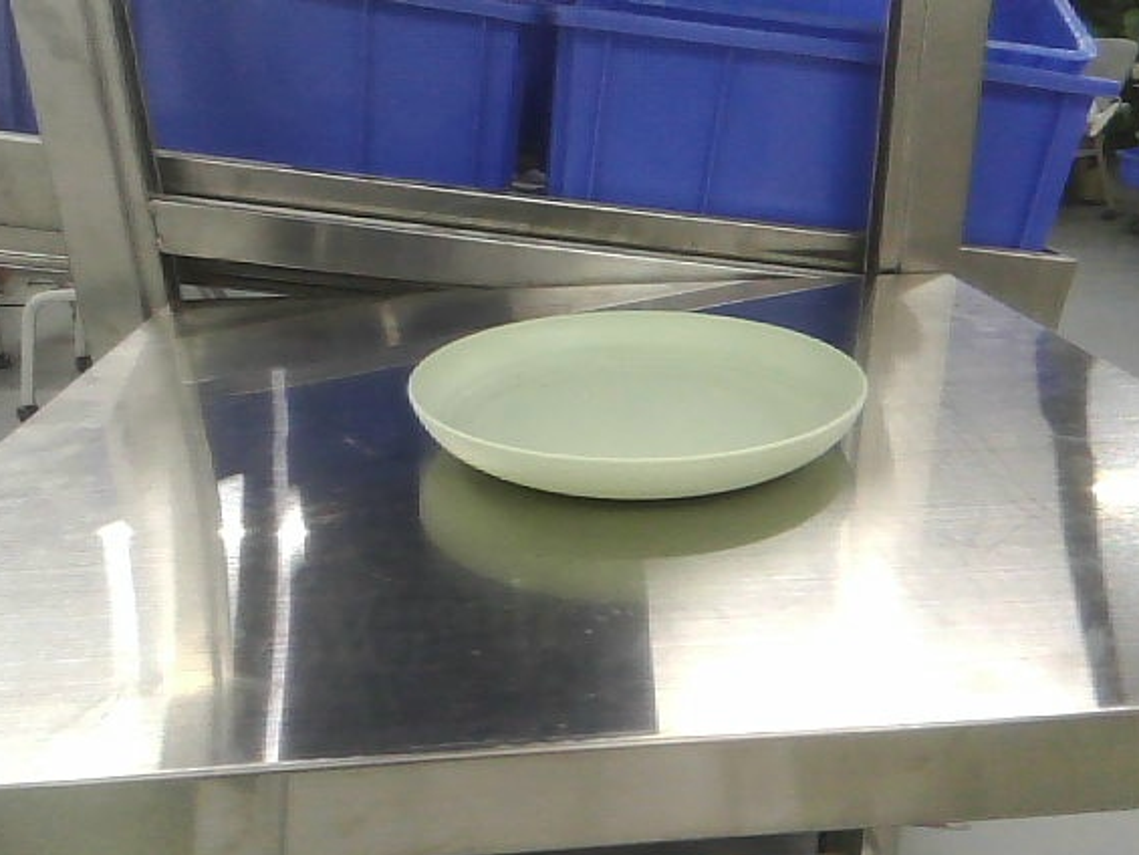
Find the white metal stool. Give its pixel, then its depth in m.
(51, 293), 2.569 m
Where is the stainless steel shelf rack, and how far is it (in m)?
(166, 232), 0.754 m
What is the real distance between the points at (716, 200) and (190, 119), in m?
0.473
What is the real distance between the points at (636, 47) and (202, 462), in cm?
50.5
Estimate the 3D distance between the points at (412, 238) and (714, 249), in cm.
25.2
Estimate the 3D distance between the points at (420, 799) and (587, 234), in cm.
61.8
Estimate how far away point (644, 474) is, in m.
0.393
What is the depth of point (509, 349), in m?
0.570
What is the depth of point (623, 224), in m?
0.829
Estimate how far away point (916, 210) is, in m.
0.791
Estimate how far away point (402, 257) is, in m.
0.776
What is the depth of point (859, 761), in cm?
29.7
